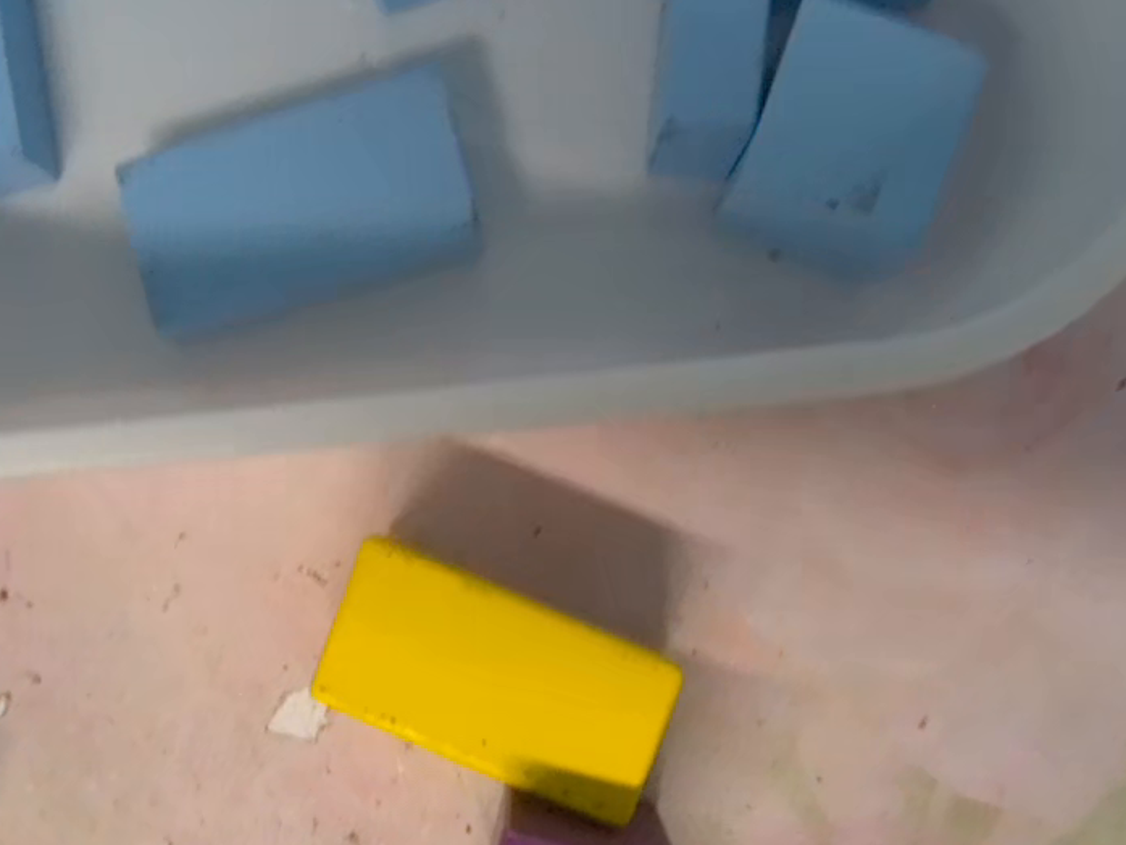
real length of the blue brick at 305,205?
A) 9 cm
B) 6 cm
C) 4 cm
B
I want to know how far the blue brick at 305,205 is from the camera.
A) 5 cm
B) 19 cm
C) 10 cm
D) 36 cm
B
